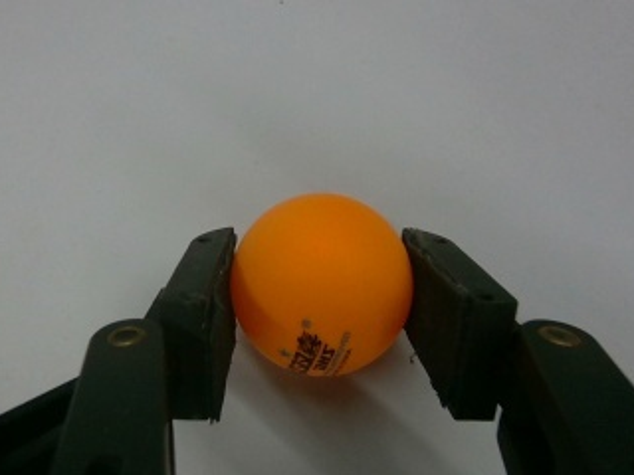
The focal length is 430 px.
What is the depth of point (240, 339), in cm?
11.2
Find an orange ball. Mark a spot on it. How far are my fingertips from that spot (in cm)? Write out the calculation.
Where the fingertips would meet: pixel (316, 262), depth ≈ 11.2 cm
Orange ball: pixel (321, 270), depth ≈ 6.9 cm
Ahead = object depth - fingertip depth = 6.9 - 11.2 = -4.3 cm
Right of the fingertips ≈ -0.3 cm
Down from the fingertips ≈ -0.1 cm
Straight-line distance = sqrt(ahead^2 + right^2 + down^2) = sqrt((-4.3)^2 + (-0.3)^2 + (-0.1)^2) = 4.3 cm
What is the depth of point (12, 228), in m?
0.13
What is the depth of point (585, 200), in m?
0.13
